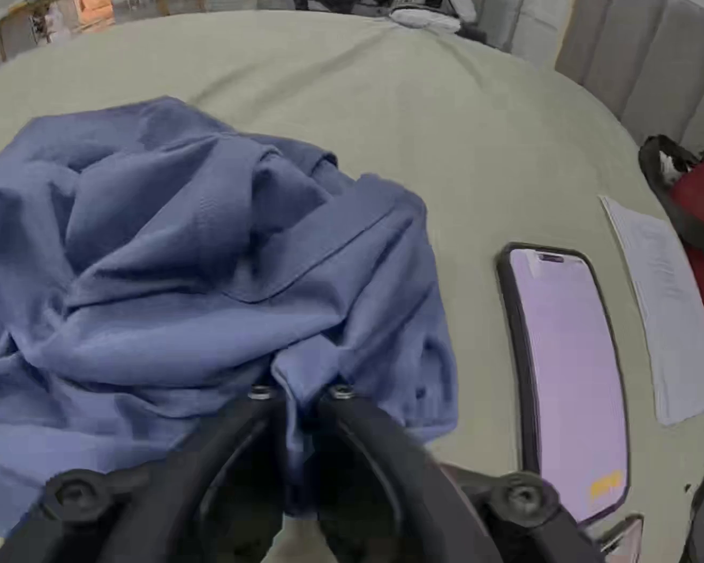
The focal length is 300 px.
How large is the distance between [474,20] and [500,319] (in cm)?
236.3

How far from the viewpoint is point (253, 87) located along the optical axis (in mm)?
235

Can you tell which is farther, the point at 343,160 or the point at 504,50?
the point at 504,50

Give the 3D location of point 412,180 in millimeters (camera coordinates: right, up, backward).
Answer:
(41, 65, -188)

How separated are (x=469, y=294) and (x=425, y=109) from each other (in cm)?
19.3

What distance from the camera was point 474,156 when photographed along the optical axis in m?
0.218

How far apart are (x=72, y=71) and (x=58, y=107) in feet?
0.655

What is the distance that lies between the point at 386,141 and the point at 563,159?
0.652ft

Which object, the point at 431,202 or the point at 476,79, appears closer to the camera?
the point at 431,202

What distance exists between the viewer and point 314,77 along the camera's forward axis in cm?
26.1

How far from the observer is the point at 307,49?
1.050ft

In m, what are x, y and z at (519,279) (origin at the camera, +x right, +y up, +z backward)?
(0.091, -0.001, -0.152)

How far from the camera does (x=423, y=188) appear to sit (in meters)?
0.186

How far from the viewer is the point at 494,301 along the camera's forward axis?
0.150 meters

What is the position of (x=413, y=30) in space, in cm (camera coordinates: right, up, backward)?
(15.6, 52.8, -49.8)

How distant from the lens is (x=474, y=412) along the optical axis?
11.8cm

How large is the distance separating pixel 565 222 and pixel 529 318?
0.107 m

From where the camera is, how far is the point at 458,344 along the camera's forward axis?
0.439 feet

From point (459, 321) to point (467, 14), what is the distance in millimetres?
2361

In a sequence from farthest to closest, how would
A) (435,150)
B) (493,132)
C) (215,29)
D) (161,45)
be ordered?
(215,29), (161,45), (493,132), (435,150)

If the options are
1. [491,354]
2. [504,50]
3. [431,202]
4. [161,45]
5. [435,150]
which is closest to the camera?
[491,354]

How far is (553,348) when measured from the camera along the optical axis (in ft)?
0.436

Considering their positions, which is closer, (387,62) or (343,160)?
(343,160)
